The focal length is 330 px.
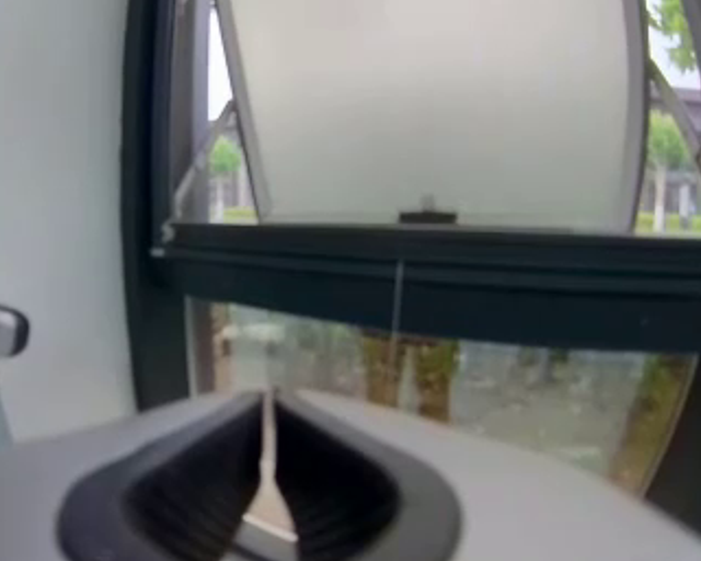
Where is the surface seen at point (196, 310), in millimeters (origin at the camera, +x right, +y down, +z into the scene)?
(-328, 71, 662)

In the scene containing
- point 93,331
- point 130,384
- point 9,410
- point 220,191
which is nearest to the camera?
point 9,410

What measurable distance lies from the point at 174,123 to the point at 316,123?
30.6 cm

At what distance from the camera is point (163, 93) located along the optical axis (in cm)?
43.9

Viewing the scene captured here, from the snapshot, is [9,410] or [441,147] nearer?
[9,410]

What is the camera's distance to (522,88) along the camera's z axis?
0.533 m

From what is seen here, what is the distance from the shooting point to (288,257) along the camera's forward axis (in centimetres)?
43.7

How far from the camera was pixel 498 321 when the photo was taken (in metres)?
0.383

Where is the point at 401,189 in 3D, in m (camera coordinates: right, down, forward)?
(0.112, -0.187, 0.688)

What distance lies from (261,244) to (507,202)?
0.490 metres

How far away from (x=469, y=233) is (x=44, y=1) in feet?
2.236

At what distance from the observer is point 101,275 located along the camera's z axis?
0.458 metres

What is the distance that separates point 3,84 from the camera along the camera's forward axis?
0.756 feet

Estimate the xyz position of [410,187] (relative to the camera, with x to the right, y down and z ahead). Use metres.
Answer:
(0.129, -0.189, 0.681)

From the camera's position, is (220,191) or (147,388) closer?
(147,388)

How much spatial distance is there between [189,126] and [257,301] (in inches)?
15.74

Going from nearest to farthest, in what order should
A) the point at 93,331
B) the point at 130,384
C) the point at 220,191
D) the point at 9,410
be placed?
the point at 9,410
the point at 93,331
the point at 130,384
the point at 220,191

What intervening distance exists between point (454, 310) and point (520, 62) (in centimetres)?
46.7

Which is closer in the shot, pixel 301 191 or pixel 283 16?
pixel 283 16

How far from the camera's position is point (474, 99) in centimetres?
56.4

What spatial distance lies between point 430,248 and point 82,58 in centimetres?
59.7

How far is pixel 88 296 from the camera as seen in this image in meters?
0.437

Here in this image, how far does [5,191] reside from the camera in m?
0.274
